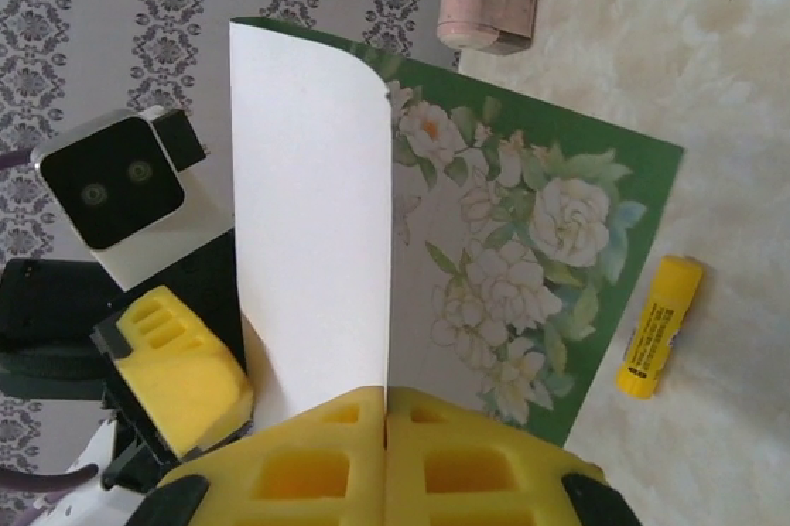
Q1. Taking image rows numbered from the bottom, is the row of the yellow glue stick seen at (679, 276) minus the row of the small pink toy seen at (486, 14) positive or negative?
A1. Negative.

Q2. In a depth map from this camera where larger values mean farther, would the yellow glue stick seen at (679, 276) have a smaller value than the small pink toy seen at (486, 14)?
A2. Yes.

Q3. If someone pokes the right side of the small pink toy seen at (486, 14) from the camera's perspective, does it slide farther or closer with respect to the yellow glue stick seen at (679, 276)?
A3. Farther.

Q4. For a person standing opposite the camera and facing it, which side of the yellow glue stick seen at (679, 276) is the small pink toy seen at (486, 14) on from their point of view, left or right?
A4. Right.

